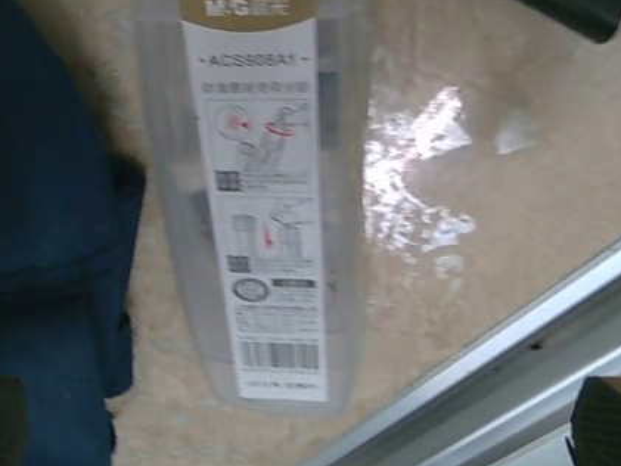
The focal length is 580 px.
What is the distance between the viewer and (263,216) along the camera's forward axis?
130mm

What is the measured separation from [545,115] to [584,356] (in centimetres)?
7.7

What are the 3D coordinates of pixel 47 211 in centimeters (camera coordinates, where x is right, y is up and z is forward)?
(-5.6, 0.5, 12.2)

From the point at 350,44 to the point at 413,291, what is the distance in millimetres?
75

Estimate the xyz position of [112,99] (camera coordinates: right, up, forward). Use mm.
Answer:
(-46, 31, 130)

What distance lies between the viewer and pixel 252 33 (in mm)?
103

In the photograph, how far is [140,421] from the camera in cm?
19.7

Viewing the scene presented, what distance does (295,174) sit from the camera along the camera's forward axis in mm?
121

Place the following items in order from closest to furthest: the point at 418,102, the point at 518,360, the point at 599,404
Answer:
the point at 599,404 → the point at 418,102 → the point at 518,360

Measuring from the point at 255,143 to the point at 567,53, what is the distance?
0.216 feet

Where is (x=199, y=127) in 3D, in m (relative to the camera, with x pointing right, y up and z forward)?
(-0.023, 0.022, 0.118)

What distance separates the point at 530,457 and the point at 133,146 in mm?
157

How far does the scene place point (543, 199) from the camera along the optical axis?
137 mm

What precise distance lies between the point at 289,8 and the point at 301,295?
0.228ft

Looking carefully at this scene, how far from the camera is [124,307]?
0.163m

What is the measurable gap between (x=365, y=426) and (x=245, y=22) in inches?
5.46

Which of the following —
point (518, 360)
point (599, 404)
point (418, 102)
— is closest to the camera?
point (599, 404)

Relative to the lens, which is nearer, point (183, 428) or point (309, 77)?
point (309, 77)

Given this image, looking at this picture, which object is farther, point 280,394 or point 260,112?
point 280,394

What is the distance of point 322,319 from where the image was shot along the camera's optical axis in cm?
14.6

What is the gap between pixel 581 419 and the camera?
9.5cm

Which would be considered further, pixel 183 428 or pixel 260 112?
pixel 183 428

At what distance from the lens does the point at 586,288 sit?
0.155m
